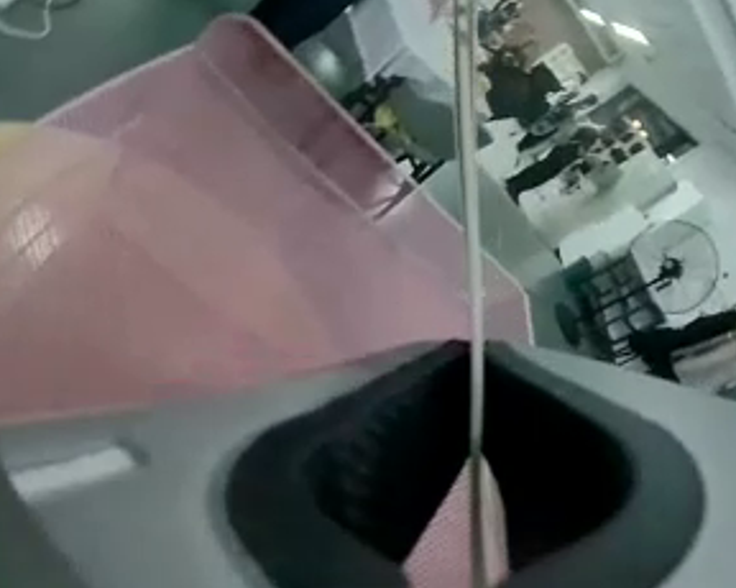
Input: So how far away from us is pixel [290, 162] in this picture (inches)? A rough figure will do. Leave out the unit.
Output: 10
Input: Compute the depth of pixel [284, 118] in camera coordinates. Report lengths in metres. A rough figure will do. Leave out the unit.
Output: 0.24
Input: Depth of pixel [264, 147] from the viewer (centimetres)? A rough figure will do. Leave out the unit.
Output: 25
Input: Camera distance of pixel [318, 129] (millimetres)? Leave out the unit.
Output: 235
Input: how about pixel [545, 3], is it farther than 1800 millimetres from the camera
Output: yes
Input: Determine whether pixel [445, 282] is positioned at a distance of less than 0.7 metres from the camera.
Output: yes
